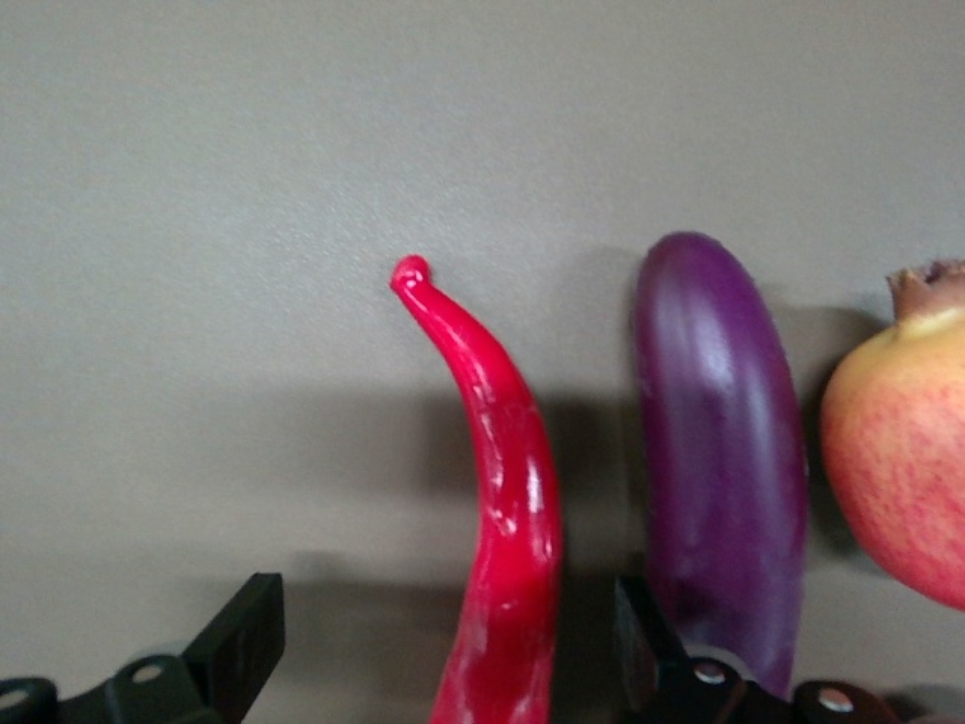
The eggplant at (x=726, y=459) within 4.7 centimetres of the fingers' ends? No.
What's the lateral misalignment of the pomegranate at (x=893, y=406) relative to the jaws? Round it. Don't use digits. Right by ten centimetres.
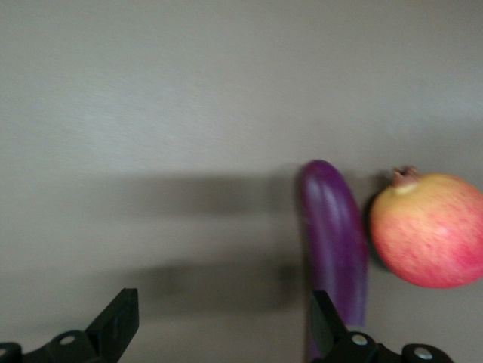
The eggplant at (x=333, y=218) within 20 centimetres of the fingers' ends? Yes.
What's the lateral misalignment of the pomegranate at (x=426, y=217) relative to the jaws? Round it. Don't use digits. Right by twelve centimetres.
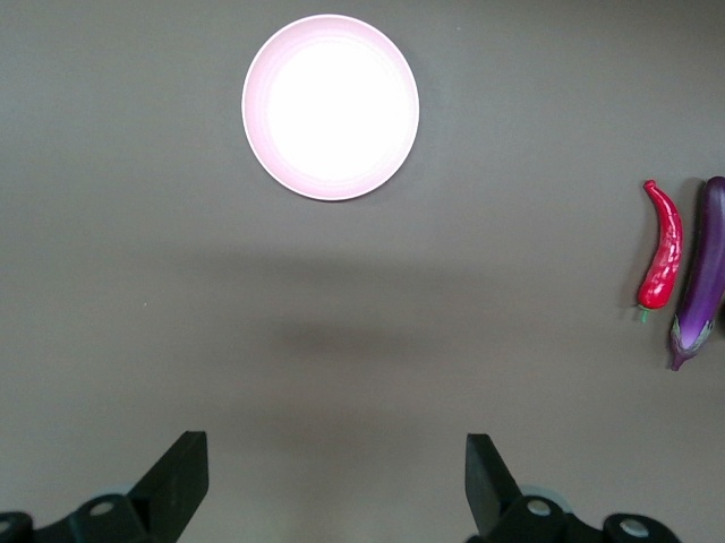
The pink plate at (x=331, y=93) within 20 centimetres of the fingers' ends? No.
